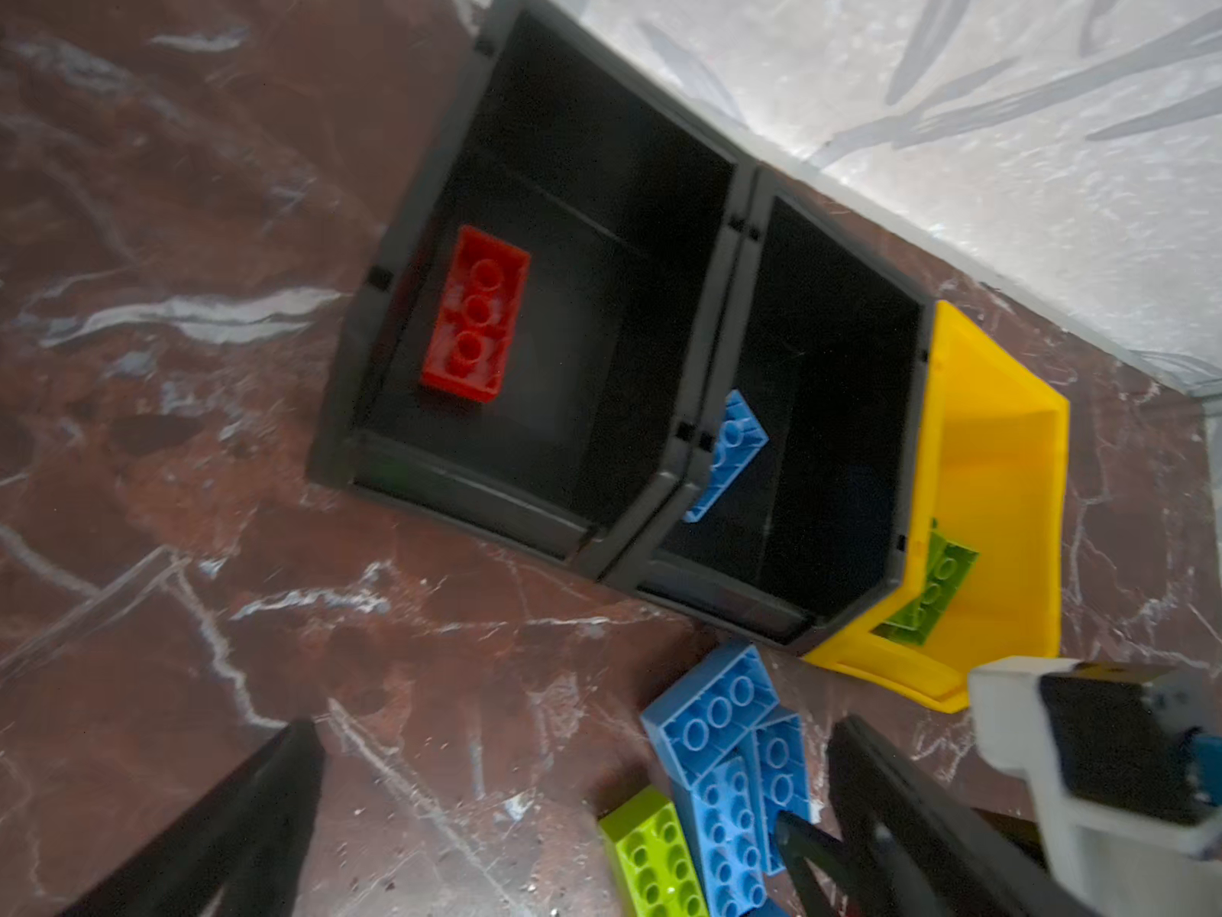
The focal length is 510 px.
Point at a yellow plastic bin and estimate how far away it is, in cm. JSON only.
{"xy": [994, 418], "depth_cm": 31.0}
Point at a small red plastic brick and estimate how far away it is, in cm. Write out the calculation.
Location: (464, 364)
Edge pixels: (457, 394), (498, 239)
Size in pixels = √((498 - 457)² + (394 - 239)²) = 160 px
True size ≈ 6.7 cm
Depth = focal length × true size / size in pixels = 510 × 6.7 / 160 = 21.4 cm
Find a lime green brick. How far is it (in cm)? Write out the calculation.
Location: (648, 851)
Edge pixels: (614, 872), (687, 848)
Size in pixels = √((687 - 614)² + (872 - 848)²) = 77 px
True size ≈ 3.6 cm
Depth = focal length × true size / size in pixels = 510 × 3.6 / 77 = 23.8 cm
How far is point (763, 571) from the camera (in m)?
0.289
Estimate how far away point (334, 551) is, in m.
0.210
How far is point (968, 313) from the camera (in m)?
0.408
